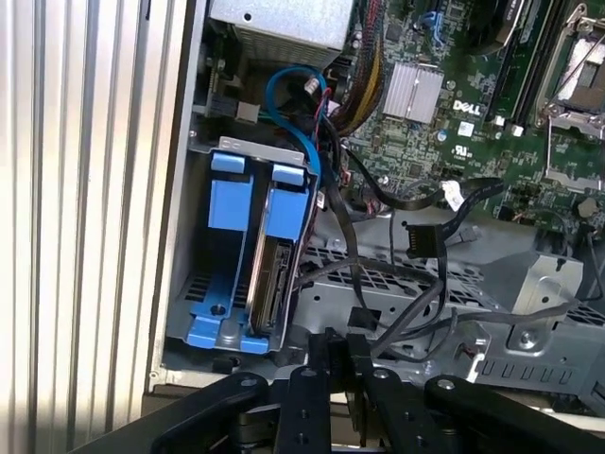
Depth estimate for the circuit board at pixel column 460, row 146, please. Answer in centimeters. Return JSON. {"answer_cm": 33.6}
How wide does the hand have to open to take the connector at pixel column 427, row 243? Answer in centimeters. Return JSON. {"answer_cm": 1.4}
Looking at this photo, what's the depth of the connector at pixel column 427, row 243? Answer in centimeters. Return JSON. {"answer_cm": 15.6}
